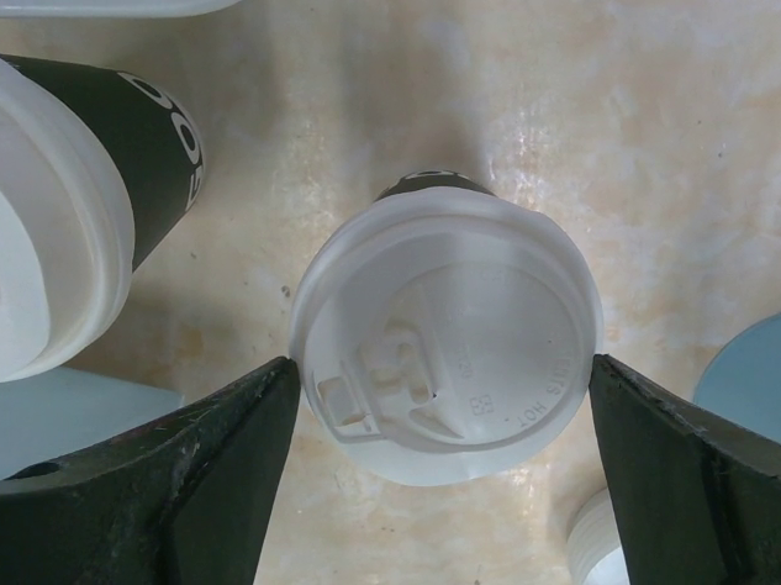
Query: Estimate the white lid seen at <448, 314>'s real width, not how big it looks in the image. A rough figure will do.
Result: Approx. 8 centimetres.
